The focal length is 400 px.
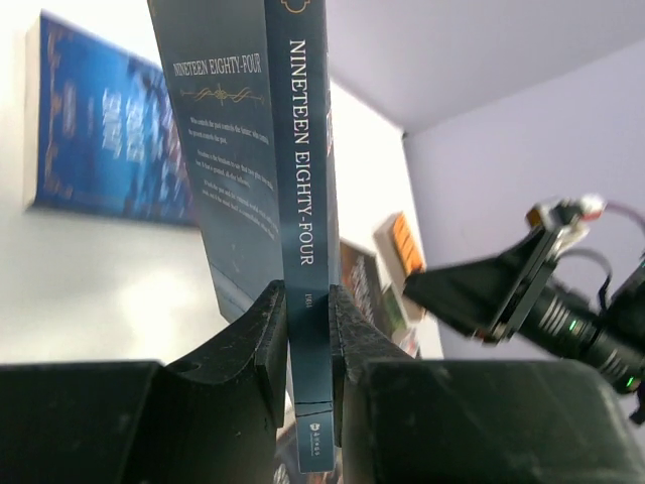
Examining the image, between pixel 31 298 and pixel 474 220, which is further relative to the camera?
pixel 474 220

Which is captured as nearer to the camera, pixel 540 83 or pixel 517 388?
pixel 517 388

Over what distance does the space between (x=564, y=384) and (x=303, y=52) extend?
0.094 meters

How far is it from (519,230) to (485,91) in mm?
284

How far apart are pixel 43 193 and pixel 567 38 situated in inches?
30.18

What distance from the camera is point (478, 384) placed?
33 mm

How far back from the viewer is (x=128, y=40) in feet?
1.210

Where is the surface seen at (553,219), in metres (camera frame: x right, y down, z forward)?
(0.215, -0.027, 0.368)

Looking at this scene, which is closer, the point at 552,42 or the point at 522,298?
the point at 522,298

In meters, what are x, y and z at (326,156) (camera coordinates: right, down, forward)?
(0.000, -0.026, 0.112)

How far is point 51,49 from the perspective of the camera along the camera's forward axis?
285mm

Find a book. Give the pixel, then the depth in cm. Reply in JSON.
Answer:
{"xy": [302, 152], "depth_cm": 11.0}

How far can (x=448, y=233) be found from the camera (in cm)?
85.1

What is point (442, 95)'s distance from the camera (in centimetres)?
77.9

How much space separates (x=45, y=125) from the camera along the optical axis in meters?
0.270

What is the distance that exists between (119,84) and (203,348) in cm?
31.6

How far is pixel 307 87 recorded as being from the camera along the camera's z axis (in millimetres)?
103

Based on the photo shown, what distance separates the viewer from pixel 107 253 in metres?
0.309
